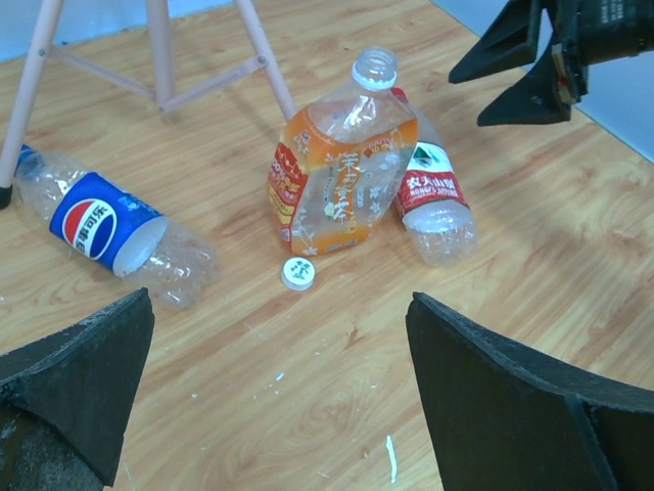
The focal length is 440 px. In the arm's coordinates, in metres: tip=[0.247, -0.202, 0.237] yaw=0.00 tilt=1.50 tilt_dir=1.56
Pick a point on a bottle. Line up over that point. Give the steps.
Bottle: pixel (150, 251)
Spot straight below the gripper: (247, 443)
Offset right in the image ≈ -0.088 m
Offset up in the image ≈ 0.133 m
Image right, in the arm's axes = (cos(yaw), sin(yaw)) = (cos(0.00), sin(0.00)) = (1.000, 0.000)
Image up, in the arm's axes = (-sin(yaw), cos(yaw)) = (0.000, 1.000)
Move = offset right × image right + offset up × image up = -0.088 × (1.000, 0.000) + 0.133 × (0.000, 1.000) = (-0.088, 0.133) m
Goal = tip + move = (0.247, -0.202) + (-0.088, 0.133) = (0.159, -0.069) m
Distance to move = √((-0.088)² + 0.133²) = 0.159 m
Lined up already (within 0.02 m)? 0.159 ≥ 0.02, so no
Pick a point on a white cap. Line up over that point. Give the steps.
White cap: pixel (298, 270)
Spot straight below the gripper: (247, 443)
Offset right in the image ≈ 0.039 m
Offset up in the image ≈ 0.147 m
Image right, in the arm's axes = (cos(yaw), sin(yaw)) = (cos(0.00), sin(0.00)) = (1.000, 0.000)
Image up, in the arm's axes = (-sin(yaw), cos(yaw)) = (0.000, 1.000)
Move = offset right × image right + offset up × image up = 0.039 × (1.000, 0.000) + 0.147 × (0.000, 1.000) = (0.039, 0.147) m
Goal = tip + move = (0.247, -0.202) + (0.039, 0.147) = (0.286, -0.055) m
Distance to move = √(0.039² + 0.147²) = 0.152 m
Lined up already (within 0.02 m)? 0.152 ≥ 0.02, so no
